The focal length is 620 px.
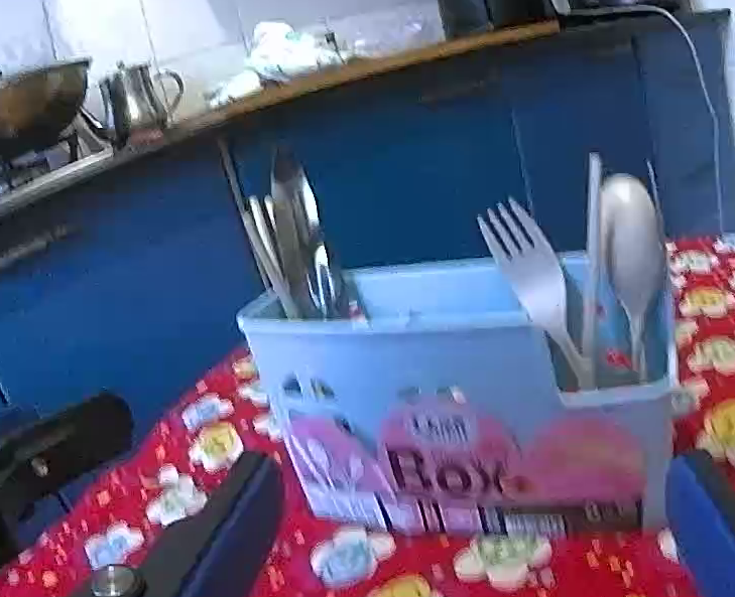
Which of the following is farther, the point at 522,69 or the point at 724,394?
the point at 522,69

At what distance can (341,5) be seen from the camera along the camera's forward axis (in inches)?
51.41

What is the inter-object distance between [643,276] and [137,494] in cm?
33.1

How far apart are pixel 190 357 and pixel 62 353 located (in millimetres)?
170

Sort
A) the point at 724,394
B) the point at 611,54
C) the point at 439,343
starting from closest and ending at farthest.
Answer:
the point at 439,343 < the point at 724,394 < the point at 611,54

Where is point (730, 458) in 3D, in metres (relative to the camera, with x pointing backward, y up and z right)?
(-0.258, -0.080, 0.175)

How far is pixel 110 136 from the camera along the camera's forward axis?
3.495ft

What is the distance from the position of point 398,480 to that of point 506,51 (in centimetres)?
85.2

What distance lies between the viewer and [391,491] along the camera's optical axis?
0.274 metres

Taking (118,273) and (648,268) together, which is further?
(118,273)

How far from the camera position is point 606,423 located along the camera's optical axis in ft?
0.731

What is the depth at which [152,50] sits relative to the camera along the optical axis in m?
1.131

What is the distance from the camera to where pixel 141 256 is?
72.3cm

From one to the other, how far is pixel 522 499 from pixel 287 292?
152mm

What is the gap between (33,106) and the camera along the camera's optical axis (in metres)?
0.760

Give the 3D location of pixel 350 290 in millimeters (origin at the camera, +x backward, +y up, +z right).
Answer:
(-320, 4, -9)

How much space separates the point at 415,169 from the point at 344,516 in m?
0.666

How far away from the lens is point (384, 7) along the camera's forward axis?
135.5 centimetres

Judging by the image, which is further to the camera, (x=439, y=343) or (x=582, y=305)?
(x=582, y=305)

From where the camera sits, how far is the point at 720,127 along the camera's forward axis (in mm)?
1291

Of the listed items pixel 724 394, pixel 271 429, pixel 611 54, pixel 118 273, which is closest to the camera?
pixel 724 394

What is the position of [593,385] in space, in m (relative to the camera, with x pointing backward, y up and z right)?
(-0.267, -0.040, 0.102)

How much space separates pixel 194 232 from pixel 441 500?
0.573 meters
